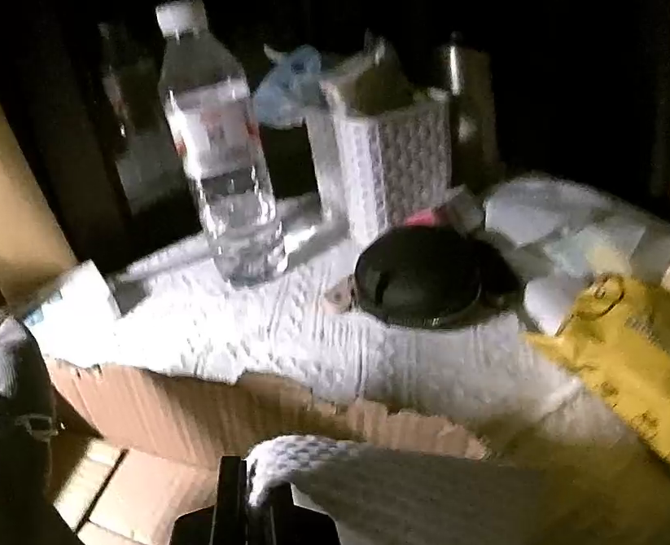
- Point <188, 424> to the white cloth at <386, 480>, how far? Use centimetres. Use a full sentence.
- Taking depth into account, point <188, 424> and the white cloth at <386, 480> are 13.9cm apart.
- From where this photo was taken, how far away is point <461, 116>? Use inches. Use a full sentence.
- Relative to the camera, point <461, 116> sits at a depth of 17.1in.
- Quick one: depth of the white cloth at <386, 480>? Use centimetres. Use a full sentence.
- In this image, the depth of the white cloth at <386, 480> is roughly 12.8cm.
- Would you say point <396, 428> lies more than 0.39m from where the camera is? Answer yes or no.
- no
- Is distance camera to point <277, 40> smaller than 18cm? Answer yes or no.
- no
